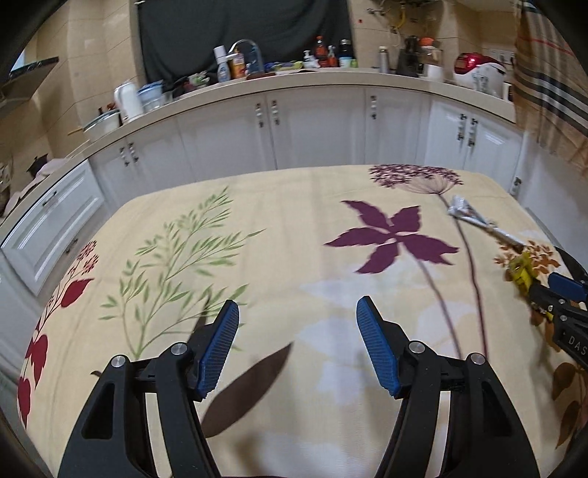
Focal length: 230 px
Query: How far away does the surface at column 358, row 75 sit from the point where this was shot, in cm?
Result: 72.4
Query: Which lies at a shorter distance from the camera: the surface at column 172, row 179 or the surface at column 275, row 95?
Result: surface at column 275, row 95
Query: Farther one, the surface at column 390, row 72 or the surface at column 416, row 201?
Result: surface at column 390, row 72
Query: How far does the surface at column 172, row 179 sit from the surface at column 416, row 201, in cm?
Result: 115.6
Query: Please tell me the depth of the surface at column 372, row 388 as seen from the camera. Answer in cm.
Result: 11.7
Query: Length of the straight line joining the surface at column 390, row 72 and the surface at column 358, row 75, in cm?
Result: 64.8
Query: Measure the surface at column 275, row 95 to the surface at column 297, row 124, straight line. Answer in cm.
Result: 16.9
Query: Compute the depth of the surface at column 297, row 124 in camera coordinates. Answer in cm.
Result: 90.2
